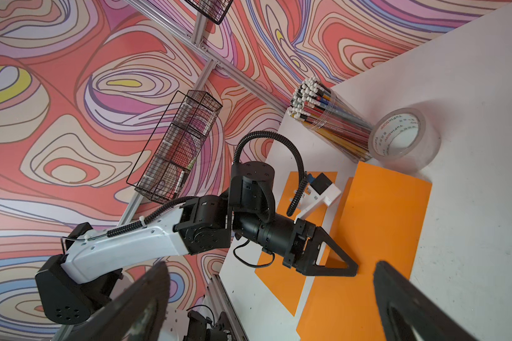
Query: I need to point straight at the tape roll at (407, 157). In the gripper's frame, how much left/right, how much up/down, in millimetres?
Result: Right by 207 millimetres, then down by 67 millimetres
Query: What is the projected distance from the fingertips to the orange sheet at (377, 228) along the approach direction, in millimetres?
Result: 176 millimetres
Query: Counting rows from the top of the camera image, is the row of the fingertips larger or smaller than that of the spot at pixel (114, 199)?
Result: Larger
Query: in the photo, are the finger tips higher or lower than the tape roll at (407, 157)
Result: Lower
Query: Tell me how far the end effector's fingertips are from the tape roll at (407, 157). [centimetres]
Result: 31.9 centimetres
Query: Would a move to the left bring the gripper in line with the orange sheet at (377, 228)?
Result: No
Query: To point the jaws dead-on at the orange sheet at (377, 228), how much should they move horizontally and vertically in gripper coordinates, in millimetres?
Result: Right by 154 millimetres, then down by 150 millimetres
